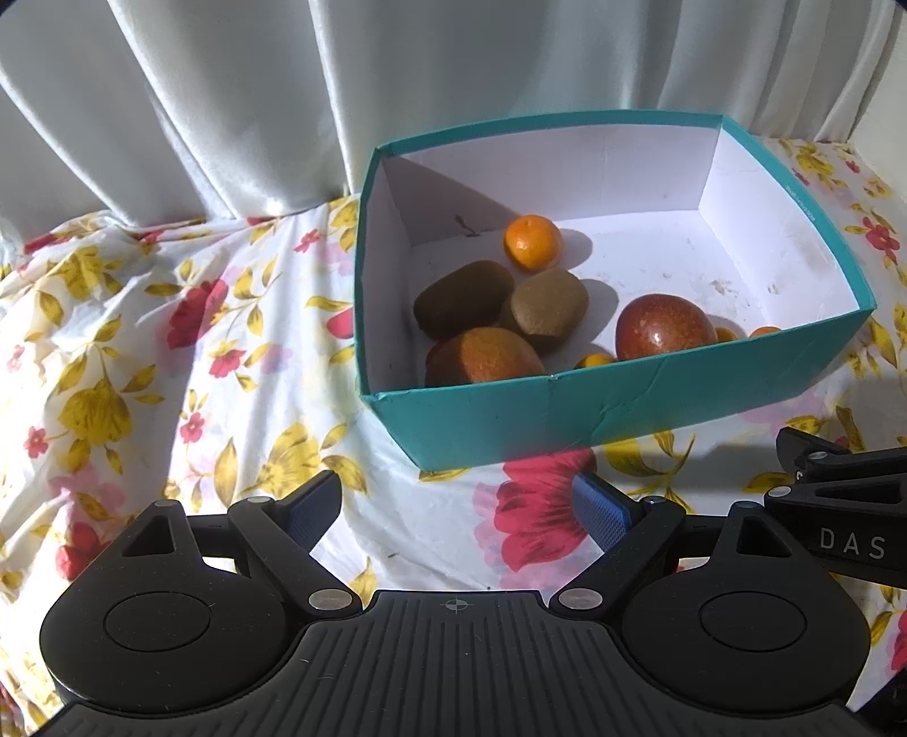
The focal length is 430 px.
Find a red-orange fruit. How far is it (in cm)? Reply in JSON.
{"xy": [482, 357], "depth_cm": 21.5}
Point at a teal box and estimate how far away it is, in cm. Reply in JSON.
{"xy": [567, 420], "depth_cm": 20.4}
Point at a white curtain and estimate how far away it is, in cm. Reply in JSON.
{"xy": [227, 102], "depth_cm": 28.1}
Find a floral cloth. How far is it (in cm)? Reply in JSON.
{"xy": [142, 352], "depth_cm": 32.8}
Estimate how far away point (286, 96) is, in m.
0.301
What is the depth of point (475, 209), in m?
0.335
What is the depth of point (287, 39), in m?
0.253
